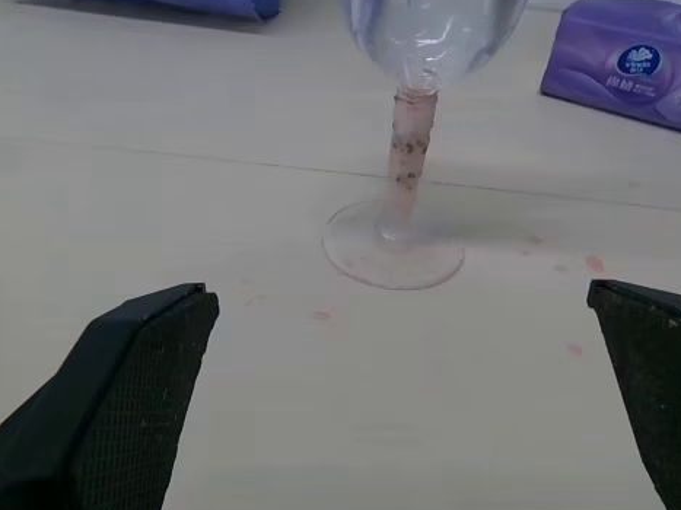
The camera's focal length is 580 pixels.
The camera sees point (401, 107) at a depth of 235 mm.
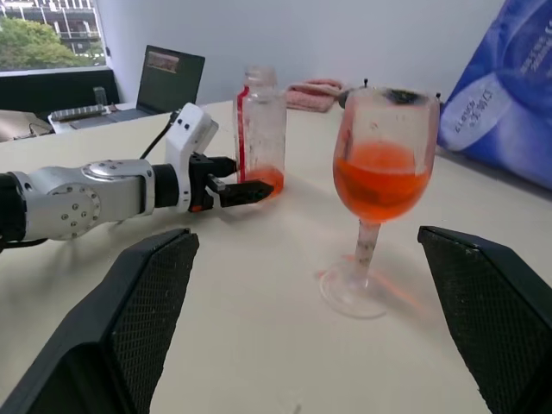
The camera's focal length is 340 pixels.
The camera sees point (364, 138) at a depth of 222 mm.
